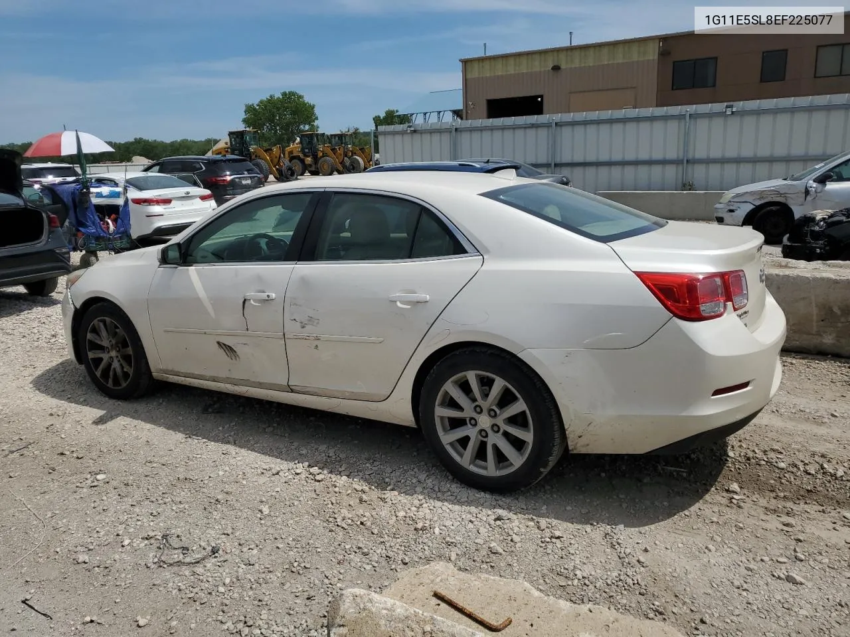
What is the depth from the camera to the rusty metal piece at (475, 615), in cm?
248.4
